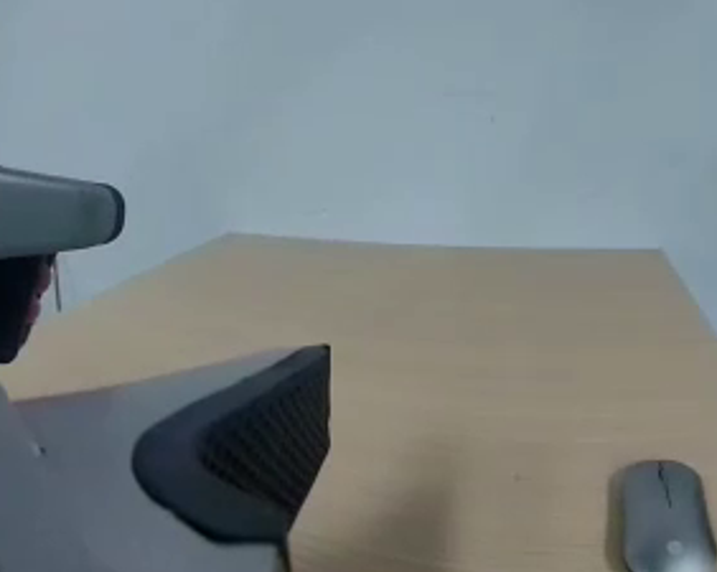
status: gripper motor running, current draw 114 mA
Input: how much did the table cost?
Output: can't tell from a photo
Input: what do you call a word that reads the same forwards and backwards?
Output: a palindrome
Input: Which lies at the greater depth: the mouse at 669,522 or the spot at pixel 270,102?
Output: the spot at pixel 270,102
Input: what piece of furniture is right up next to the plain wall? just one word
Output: table
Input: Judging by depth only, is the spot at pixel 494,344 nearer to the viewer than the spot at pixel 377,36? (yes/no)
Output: yes
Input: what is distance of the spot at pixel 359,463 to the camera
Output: about 35 cm
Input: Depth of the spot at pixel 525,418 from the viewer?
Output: about 35 cm
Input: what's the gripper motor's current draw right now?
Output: the gripper motor is drawing 114 mA.
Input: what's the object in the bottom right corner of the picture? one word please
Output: mouse
